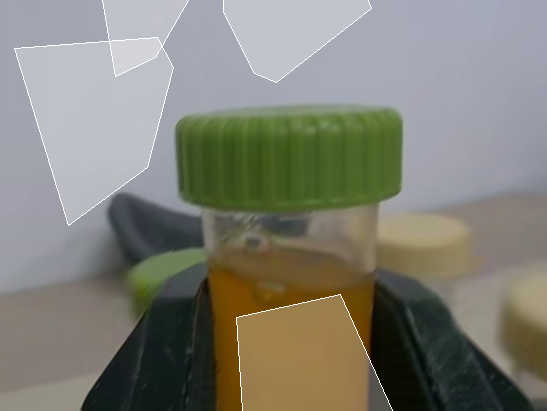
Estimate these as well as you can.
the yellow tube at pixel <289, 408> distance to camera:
80 mm.
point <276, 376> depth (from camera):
79 mm.
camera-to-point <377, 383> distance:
85 mm.
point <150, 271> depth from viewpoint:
150 mm.
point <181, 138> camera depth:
78 mm.
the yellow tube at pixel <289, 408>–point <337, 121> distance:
44 mm.
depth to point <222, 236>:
80 mm.
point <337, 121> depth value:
69 mm.
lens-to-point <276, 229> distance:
75 mm.
